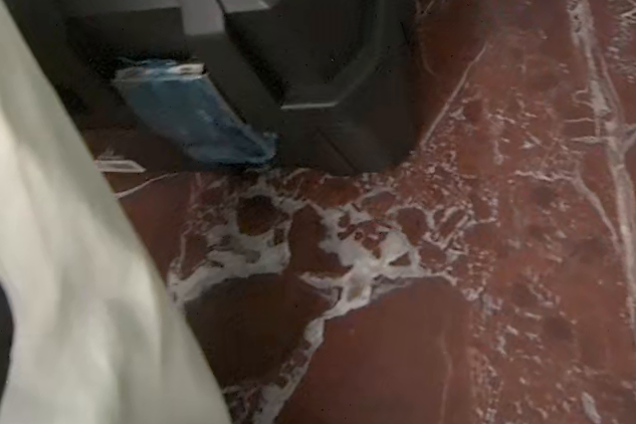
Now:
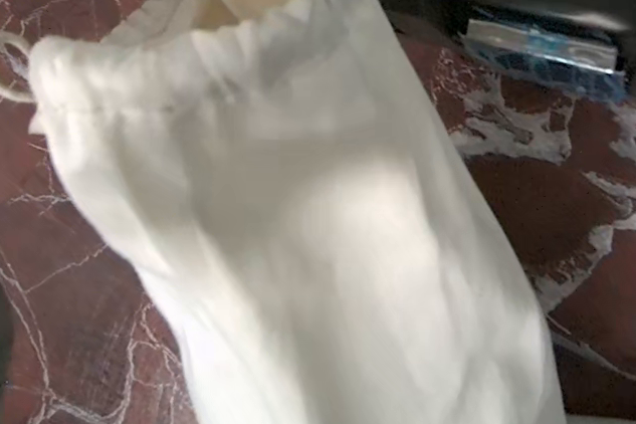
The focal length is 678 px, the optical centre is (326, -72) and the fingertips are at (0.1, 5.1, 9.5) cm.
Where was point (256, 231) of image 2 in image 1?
out of view
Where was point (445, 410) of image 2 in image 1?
[46, 322]
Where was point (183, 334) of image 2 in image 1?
out of view
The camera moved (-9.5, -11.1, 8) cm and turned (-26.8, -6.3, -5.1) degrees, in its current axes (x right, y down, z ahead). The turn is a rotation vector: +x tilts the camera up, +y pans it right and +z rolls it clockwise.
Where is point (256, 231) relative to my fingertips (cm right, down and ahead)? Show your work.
Match in image 1: out of view, so can't triangulate
Estimated depth ~ 13.1 cm
Right of the camera ~ -1.4 cm
Down from the camera ~ 5.5 cm
Offset = (right, down, depth) - fingertips = (-1.4, 5.5, 13.1) - (0.1, 5.1, 9.5) = (-1.5, 0.4, 3.6) cm
Between the fingers? no
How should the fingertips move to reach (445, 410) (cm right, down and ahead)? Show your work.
Match in image 1: (46, 322)
Lens distortion: small
Corrected for the turn = (46, 322) rotated by (26.8, 6.3, 5.1) degrees = (144, -57)
Shift in y = -57 - 410 = -467 px
Pixels from centre = -57 - (-72) = 15 px
Depth = (focal length * move down - pixels from centre * move ahead) / shift = (678 * (-11.1) - 15 * 8) / (-467) = (-7525.8 - 120) / (-467) = -7645.8 / (-467) = 16.4 cm
Right of the camera ~ 2.9 cm
Down from the camera ~ 10.9 cm
Offset = (right, down, depth) - fingertips = (2.9, 10.9, 16.4) - (0.1, 5.1, 9.5) = (2.8, 5.8, 6.9) cm
Between the fingers? no
